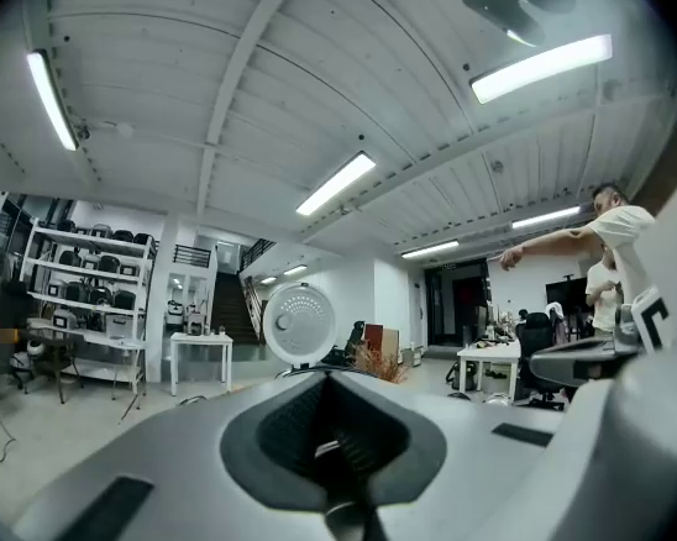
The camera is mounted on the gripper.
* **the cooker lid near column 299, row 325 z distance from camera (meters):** 0.6
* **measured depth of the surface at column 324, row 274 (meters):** 4.9
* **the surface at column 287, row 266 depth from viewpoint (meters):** 5.3
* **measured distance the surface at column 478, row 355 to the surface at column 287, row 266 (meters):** 4.8
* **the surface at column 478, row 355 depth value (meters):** 1.5
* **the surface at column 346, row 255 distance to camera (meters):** 4.5
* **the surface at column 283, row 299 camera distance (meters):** 0.6
